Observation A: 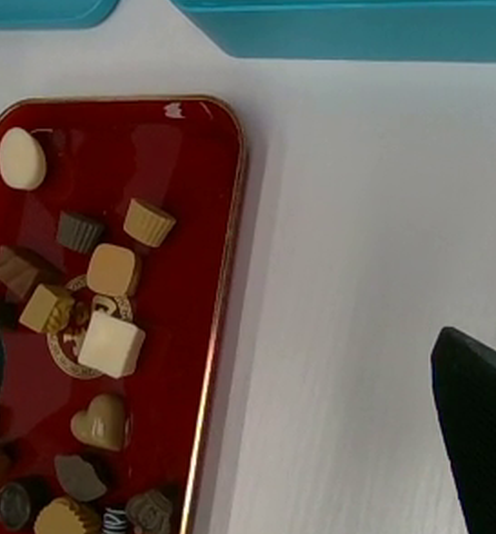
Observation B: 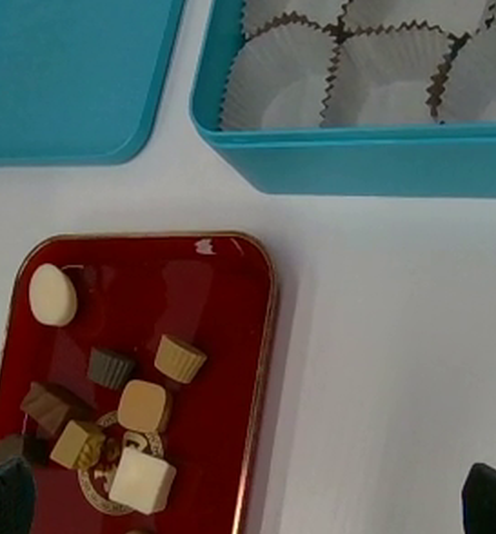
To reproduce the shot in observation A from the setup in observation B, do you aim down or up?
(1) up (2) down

2

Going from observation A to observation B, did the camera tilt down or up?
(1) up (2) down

1

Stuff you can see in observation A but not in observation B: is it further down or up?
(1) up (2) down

2

